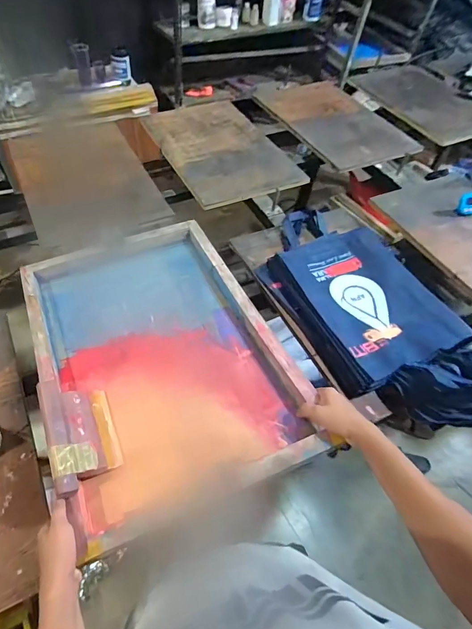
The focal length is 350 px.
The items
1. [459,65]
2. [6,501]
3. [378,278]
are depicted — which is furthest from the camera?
[459,65]

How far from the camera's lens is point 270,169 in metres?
1.329

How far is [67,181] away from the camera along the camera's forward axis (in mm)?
1169

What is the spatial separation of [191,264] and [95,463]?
0.524m

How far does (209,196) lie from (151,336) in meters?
0.599

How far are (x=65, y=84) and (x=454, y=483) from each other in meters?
2.954

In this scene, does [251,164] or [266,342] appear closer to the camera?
[266,342]

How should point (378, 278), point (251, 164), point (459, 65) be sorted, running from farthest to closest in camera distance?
point (459, 65) > point (251, 164) > point (378, 278)

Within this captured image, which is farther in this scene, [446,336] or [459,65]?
[459,65]

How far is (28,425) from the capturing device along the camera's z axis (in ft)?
2.168

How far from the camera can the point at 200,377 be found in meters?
0.700

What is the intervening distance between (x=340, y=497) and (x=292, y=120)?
1.560 metres

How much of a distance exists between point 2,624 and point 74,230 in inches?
47.47

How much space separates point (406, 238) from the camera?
5.234ft

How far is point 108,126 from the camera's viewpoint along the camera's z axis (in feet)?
4.297

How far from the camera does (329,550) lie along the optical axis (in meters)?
1.444

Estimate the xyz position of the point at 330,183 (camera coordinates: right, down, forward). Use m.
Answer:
(0.483, -0.688, 2.039)

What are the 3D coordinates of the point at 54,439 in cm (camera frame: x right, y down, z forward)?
(-28.8, 19.9, 51.5)

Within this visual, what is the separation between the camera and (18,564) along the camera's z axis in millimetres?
524

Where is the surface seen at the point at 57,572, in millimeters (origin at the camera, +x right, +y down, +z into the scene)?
(-231, 334, 410)

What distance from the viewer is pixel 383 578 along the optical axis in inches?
53.88

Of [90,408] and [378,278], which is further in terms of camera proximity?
[378,278]

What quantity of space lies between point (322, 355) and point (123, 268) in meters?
0.523
